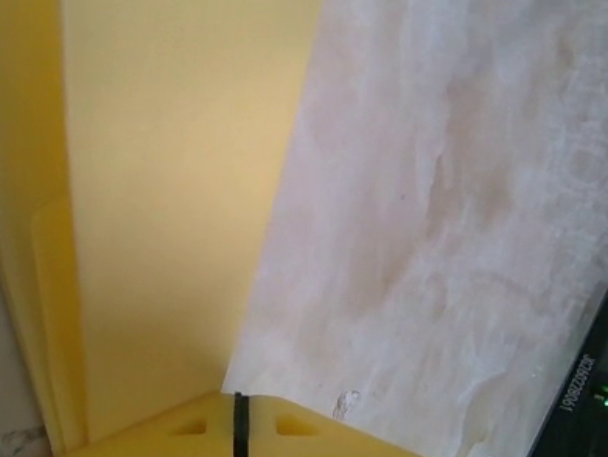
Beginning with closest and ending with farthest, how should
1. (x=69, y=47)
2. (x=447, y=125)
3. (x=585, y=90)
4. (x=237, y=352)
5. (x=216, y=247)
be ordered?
(x=69, y=47) < (x=216, y=247) < (x=237, y=352) < (x=447, y=125) < (x=585, y=90)

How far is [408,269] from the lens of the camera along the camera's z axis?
0.147m

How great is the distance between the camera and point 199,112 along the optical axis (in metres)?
0.069

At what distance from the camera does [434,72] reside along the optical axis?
0.139m

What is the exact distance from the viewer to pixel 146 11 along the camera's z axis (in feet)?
0.194

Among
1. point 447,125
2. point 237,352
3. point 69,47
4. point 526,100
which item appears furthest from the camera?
point 526,100

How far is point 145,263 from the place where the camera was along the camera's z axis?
69 millimetres

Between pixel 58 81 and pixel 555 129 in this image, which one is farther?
pixel 555 129

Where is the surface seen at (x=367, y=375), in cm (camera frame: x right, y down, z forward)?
(1.4, 3.3, 14.0)

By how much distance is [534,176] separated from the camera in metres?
0.217

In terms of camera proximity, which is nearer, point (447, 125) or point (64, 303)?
point (64, 303)

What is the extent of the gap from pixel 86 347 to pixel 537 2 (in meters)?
0.173

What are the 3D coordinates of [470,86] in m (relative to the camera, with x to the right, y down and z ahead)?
(0.041, -0.036, 0.156)

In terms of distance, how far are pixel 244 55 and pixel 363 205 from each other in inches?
2.23

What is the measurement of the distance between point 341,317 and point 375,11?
59mm

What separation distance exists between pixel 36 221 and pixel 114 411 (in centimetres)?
2.7

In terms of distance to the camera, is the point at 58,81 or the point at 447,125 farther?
the point at 447,125

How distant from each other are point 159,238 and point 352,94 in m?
0.056

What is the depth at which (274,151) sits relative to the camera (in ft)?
0.271

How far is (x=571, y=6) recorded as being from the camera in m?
0.217

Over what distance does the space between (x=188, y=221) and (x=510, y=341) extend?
0.186 metres

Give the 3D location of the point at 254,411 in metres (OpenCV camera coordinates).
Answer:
(-0.007, 0.025, 0.084)

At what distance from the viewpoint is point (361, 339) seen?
13.4 cm
